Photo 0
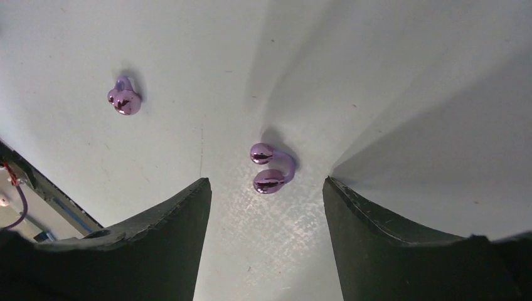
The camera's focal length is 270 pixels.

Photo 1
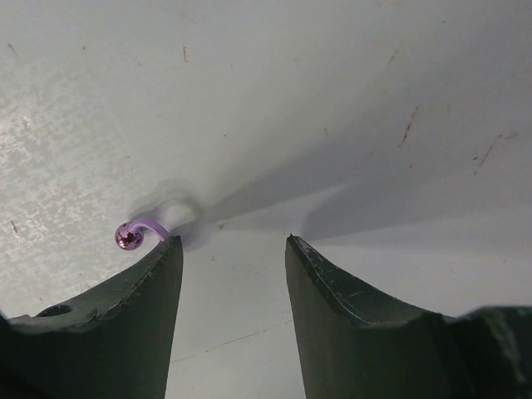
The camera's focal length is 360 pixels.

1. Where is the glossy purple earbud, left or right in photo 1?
left
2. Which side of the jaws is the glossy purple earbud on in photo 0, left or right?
left
